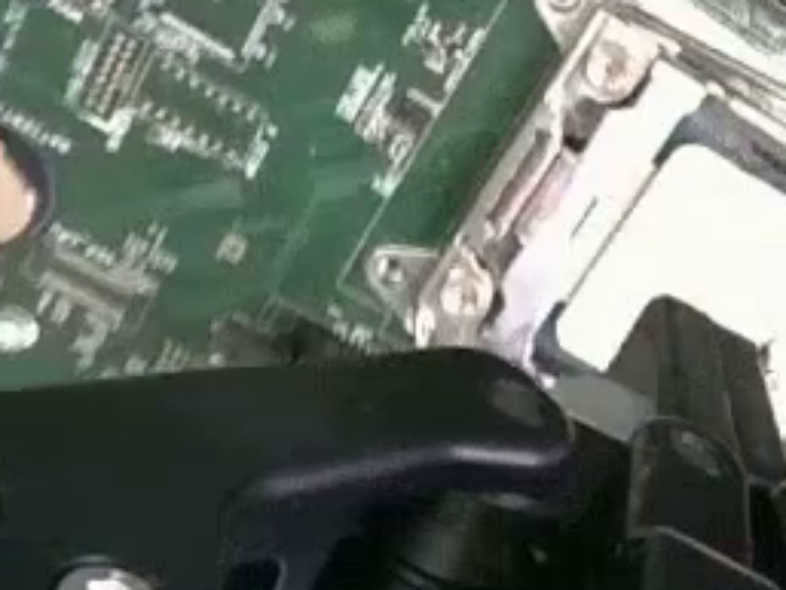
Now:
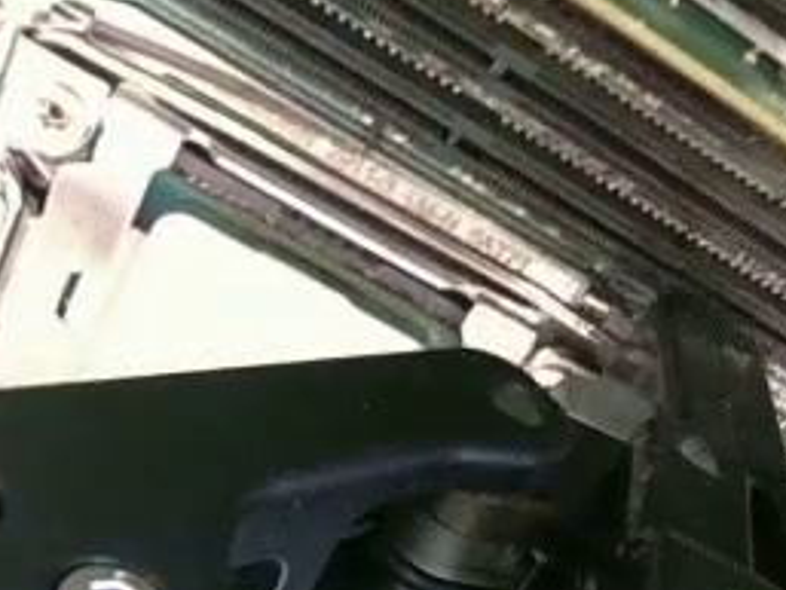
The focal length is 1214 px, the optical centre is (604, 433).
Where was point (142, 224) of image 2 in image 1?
[661, 157]
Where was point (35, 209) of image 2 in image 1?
[573, 148]
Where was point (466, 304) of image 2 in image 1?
out of view
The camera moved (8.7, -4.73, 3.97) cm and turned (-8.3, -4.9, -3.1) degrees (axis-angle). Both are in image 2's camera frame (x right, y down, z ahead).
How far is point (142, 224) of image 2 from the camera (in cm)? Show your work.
Match in image 1: (661, 157)
Lens distortion: small
With the camera's turn undone = (661, 157) rotated by (8.3, 4.9, 3.1) degrees = (791, -32)
Shift in x = 791 − 142 = 649 px
Pixels from centre = 791 − 604 = 187 px
Depth = (focal length × move right − pixels from centre × move ahead) ÷ shift = (1214 × 8.7 − 187 × 3.97) ÷ 649 = (10561.8 − 742.39) ÷ 649 = 9819.41 ÷ 649 = 15.1 cm
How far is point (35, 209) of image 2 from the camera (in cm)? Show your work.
Match in image 1: (573, 148)
Lens distortion: small
With the camera's turn undone = (573, 148) rotated by (8.3, 4.9, 3.1) degrees = (699, -45)
Shift in x = 699 − 35 = 664 px
Pixels from centre = 699 − 604 = 95 px
Depth = (focal length × move right − pixels from centre × move ahead) ÷ shift = (1214 × 8.7 − 95 × 3.97) ÷ 664 = (10561.8 − 377.15) ÷ 664 = 10184.65 ÷ 664 = 15.3 cm
